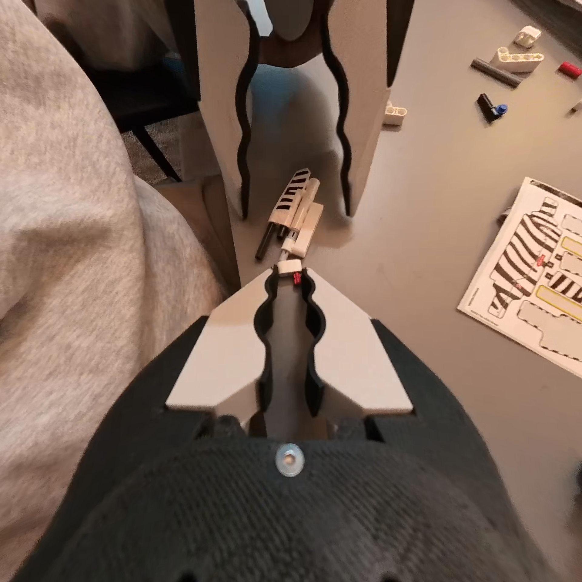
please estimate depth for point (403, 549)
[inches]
1.5 in
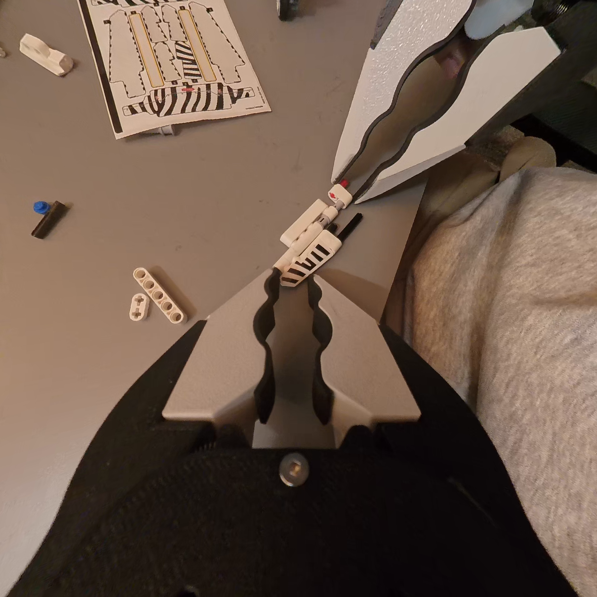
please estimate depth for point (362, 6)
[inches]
8.6 in
